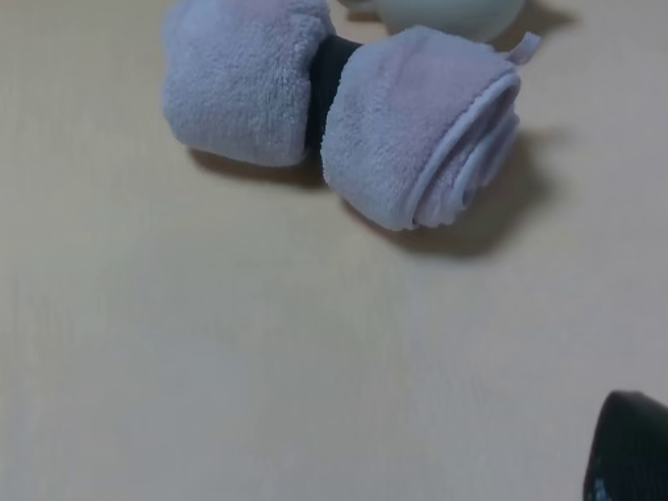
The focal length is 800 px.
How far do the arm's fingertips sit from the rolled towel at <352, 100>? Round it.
28 cm in a straight line.
